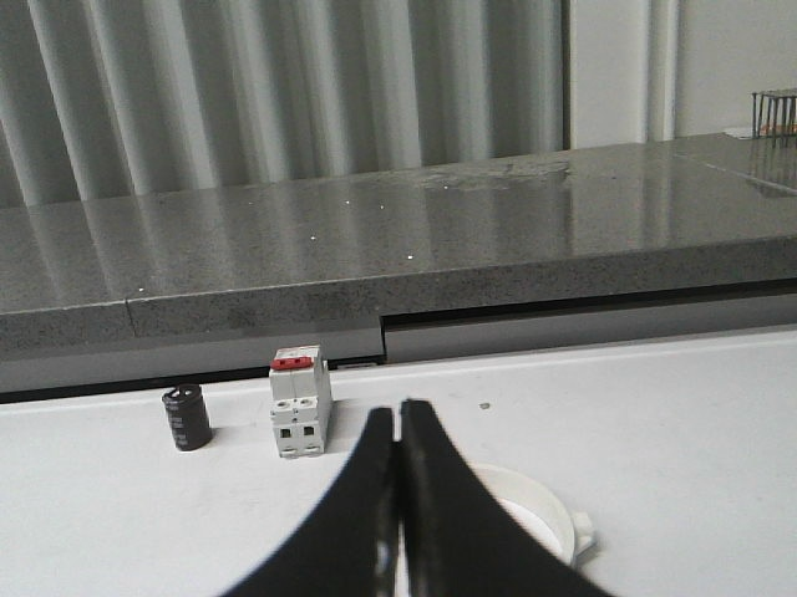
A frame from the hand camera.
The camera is 27.7 cm above the table.
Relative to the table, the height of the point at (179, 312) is 8.2 cm.
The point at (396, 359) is 0.0 cm above the table.
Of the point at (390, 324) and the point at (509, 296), the point at (390, 324) is lower.
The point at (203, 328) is 6.3 cm above the table.
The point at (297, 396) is 4.4 cm above the table.
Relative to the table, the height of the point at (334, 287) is 8.9 cm.
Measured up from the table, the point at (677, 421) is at 0.0 cm.
